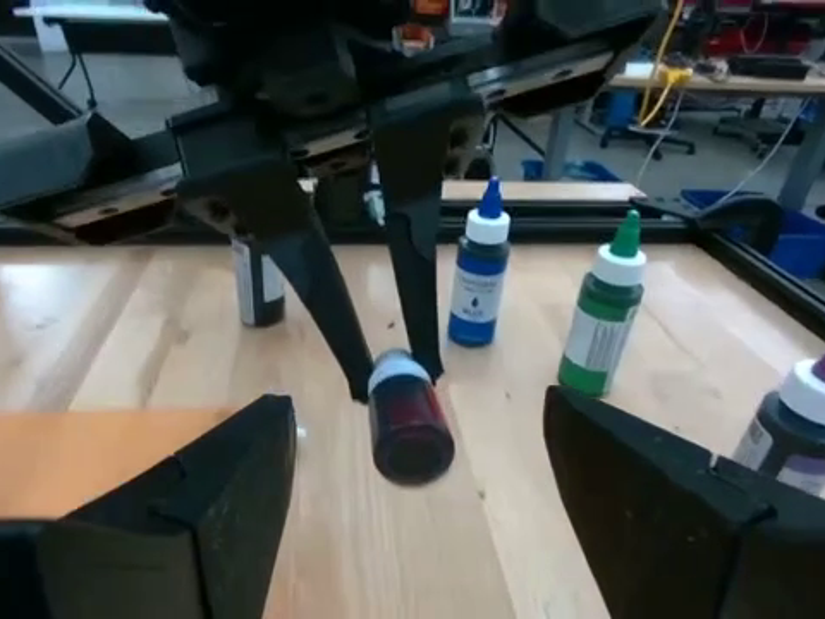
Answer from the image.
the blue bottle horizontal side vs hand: right
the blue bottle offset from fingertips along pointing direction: 25.1 centimeters
